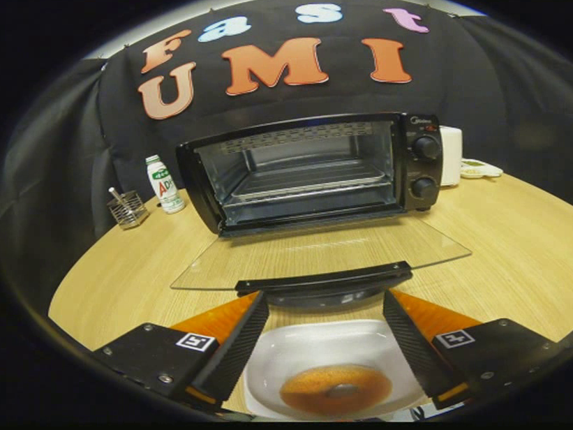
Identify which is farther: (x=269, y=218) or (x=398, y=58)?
(x=398, y=58)

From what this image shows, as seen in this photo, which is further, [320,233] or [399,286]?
[320,233]

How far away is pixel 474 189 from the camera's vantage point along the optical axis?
0.372 meters

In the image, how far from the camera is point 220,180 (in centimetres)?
35.8

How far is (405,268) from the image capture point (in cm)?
15.8

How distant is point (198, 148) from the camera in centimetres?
28.6

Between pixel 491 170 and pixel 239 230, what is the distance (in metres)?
0.608

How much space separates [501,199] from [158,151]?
4.332 ft

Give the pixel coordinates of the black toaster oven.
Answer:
[320, 167]

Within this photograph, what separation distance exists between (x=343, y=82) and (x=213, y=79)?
1.771 ft

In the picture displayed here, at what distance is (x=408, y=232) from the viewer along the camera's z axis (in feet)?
0.960

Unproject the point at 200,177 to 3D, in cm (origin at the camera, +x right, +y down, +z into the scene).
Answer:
(-12.4, -6.0, 30.7)

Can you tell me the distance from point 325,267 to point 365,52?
92.1 cm

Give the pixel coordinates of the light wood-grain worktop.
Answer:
[535,257]

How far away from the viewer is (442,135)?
0.317 metres

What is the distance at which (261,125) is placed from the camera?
258 millimetres

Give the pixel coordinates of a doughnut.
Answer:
(336, 388)

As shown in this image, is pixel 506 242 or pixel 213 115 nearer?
pixel 506 242

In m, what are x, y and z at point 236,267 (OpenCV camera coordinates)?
(-0.071, 0.081, 0.305)

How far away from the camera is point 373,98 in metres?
0.740
